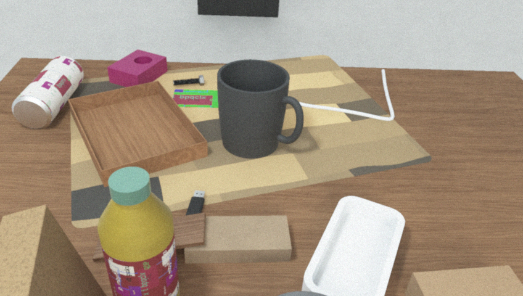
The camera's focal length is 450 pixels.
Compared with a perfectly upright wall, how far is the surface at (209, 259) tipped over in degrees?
0
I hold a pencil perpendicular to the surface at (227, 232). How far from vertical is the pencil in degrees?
0
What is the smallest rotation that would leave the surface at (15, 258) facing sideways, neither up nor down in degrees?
78
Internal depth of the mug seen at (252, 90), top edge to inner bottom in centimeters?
10
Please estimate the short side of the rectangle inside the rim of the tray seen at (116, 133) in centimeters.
13
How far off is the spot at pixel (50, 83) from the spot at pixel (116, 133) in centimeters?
12
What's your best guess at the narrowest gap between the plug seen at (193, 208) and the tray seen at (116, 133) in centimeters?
6
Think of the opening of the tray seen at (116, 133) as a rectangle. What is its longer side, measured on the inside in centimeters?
18
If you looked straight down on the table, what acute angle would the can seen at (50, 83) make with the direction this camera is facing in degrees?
0
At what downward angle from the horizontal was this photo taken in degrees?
36
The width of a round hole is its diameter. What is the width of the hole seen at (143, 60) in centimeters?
3
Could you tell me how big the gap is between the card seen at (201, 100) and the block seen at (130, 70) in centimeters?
5
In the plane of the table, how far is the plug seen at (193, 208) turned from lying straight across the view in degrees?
84
